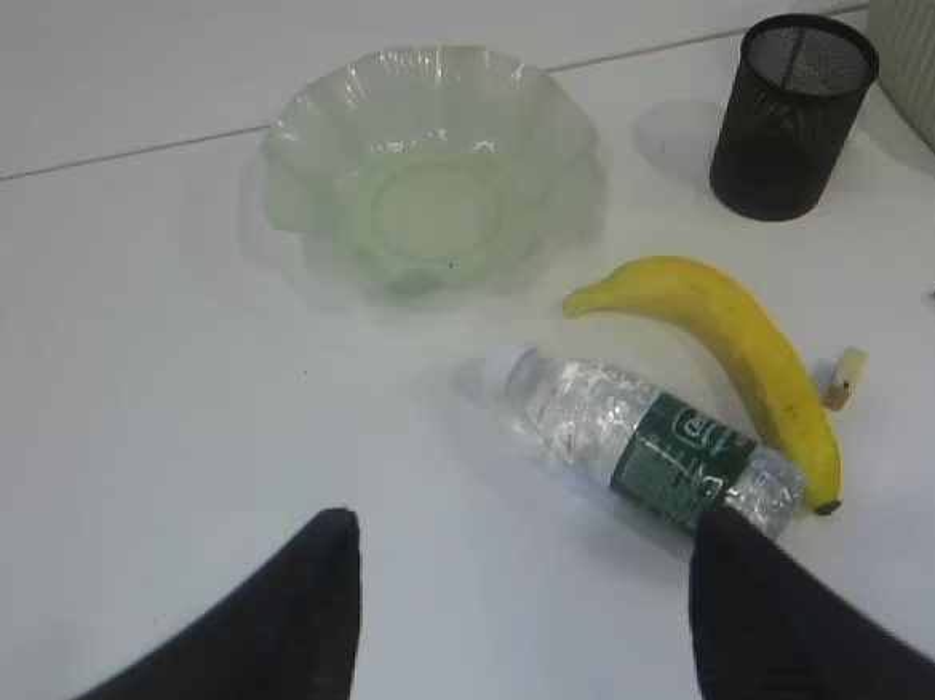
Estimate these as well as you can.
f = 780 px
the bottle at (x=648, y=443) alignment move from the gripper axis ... 64 mm to the right; 108 mm down
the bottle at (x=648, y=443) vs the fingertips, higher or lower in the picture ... higher
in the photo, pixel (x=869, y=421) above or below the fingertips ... above
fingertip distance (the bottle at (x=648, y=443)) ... 280 mm
